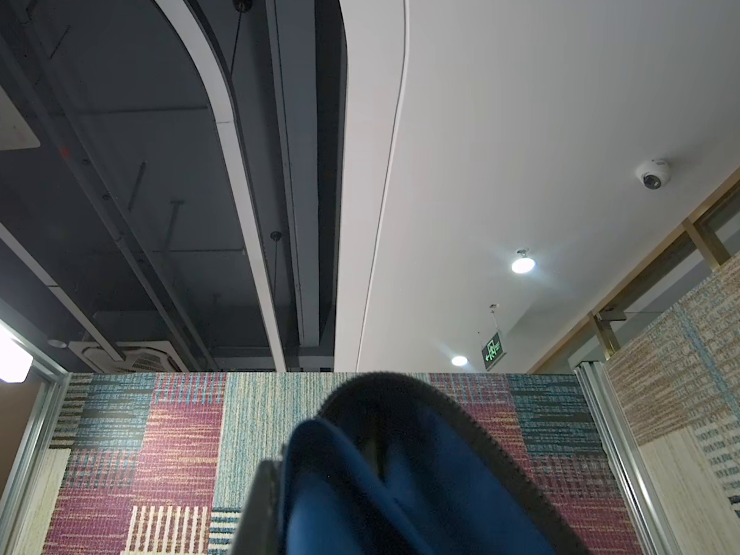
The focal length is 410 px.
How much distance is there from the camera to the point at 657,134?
6.346 feet

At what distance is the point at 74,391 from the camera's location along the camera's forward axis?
72.6 cm

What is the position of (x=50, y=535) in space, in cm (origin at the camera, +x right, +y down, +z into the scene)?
(-52.6, 40.1, 61.5)

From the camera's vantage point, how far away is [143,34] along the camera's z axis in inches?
80.47

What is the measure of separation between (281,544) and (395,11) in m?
1.559

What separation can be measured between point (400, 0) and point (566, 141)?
3.142ft

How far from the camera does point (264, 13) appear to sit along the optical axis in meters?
2.088

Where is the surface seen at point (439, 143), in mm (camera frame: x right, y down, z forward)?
(279, -543, 1844)

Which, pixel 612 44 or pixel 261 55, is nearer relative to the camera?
pixel 612 44

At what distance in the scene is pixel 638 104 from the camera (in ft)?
5.894

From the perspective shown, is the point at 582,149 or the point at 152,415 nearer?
the point at 152,415

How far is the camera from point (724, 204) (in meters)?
2.243

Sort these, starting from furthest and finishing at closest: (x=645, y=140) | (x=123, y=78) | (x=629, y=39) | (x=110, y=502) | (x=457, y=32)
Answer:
1. (x=123, y=78)
2. (x=645, y=140)
3. (x=629, y=39)
4. (x=457, y=32)
5. (x=110, y=502)

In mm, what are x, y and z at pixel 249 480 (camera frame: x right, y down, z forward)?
(-212, 324, 701)

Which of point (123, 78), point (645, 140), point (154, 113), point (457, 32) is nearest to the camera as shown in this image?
point (457, 32)

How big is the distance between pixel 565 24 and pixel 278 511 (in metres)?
1.760

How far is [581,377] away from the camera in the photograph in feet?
2.852

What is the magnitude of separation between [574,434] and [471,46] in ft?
3.994

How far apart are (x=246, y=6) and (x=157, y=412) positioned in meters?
2.082

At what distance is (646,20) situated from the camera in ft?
4.983

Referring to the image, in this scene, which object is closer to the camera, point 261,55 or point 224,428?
point 224,428

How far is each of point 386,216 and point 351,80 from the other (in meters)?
0.789

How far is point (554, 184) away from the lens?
2.111m
